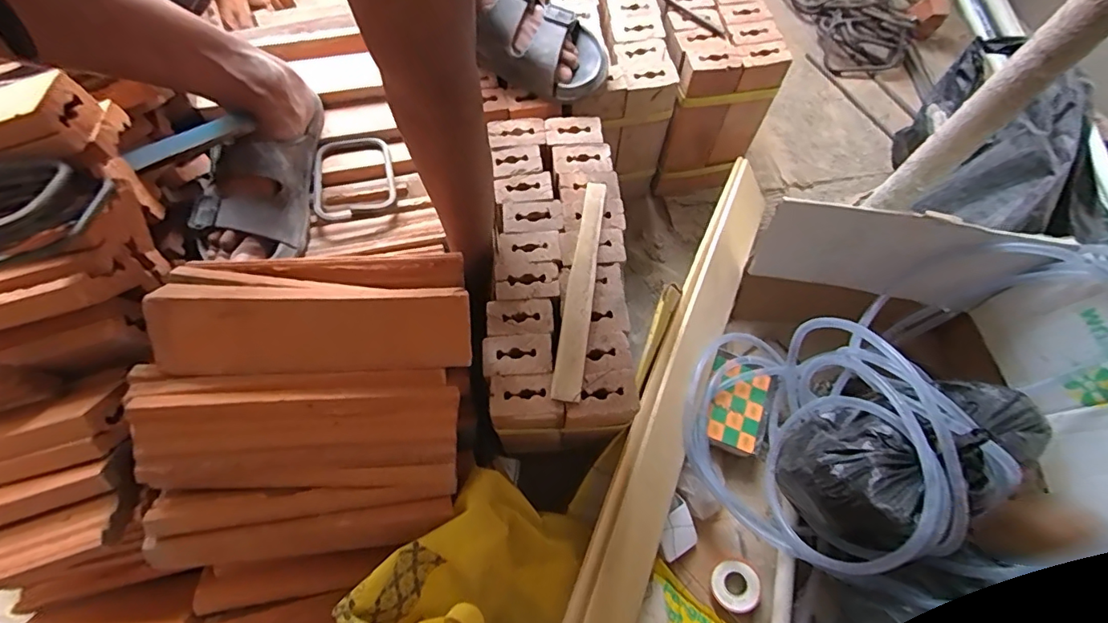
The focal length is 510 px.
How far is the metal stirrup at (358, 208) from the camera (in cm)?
58.3
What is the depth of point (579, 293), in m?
0.49
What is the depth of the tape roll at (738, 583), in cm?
58.7
